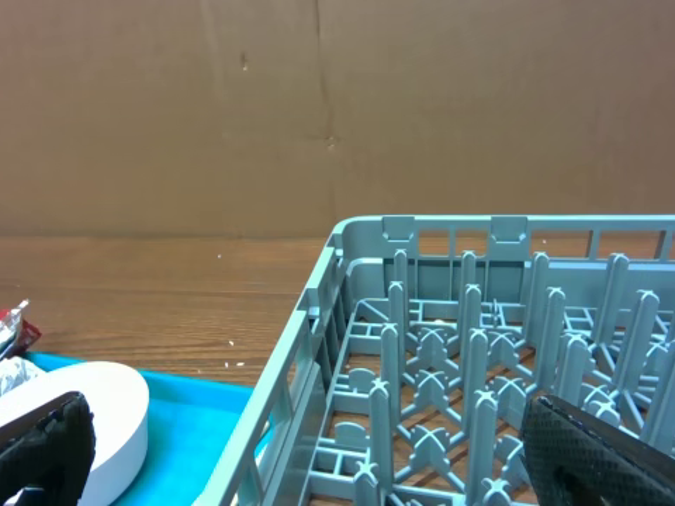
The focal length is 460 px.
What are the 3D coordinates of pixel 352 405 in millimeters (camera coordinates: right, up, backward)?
(10, -112, -336)

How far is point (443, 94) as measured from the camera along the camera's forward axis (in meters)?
0.546

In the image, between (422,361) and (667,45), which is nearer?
(422,361)

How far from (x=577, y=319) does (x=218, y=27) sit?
0.513 metres

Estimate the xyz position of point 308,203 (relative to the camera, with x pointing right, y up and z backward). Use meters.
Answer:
(-0.041, 0.070, -0.636)

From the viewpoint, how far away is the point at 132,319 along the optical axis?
485 millimetres

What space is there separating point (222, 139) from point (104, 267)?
0.243 m

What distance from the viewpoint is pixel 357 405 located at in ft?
1.100

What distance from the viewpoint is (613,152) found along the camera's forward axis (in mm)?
543

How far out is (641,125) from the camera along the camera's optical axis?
1.728 feet

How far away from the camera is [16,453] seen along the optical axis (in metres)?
0.067

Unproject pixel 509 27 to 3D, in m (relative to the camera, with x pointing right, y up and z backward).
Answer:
(0.187, 0.246, -0.506)

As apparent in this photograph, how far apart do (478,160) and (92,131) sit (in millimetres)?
550

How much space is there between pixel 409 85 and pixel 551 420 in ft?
1.698

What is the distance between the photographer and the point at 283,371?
245 millimetres

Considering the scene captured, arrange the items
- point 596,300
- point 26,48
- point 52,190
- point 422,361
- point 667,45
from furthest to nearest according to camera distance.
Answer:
point 52,190 > point 26,48 > point 667,45 > point 596,300 > point 422,361

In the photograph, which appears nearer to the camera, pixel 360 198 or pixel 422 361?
pixel 422 361

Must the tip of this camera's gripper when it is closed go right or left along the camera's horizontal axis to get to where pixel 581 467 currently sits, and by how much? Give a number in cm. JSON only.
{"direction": "right", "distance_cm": 4.7}

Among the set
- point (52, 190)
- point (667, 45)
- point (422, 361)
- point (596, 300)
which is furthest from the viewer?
point (52, 190)

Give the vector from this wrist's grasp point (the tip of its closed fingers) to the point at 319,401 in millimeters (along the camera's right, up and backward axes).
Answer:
(-6, -64, -210)

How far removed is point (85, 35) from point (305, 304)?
21.32 inches

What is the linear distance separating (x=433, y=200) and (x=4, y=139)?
675mm

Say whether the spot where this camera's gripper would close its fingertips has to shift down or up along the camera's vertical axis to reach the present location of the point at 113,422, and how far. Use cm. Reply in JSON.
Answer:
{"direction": "down", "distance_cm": 7.4}

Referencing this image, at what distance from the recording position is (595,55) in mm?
505

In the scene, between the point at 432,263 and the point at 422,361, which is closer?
the point at 422,361

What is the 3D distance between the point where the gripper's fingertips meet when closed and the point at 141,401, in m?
0.243

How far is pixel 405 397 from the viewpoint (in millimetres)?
350
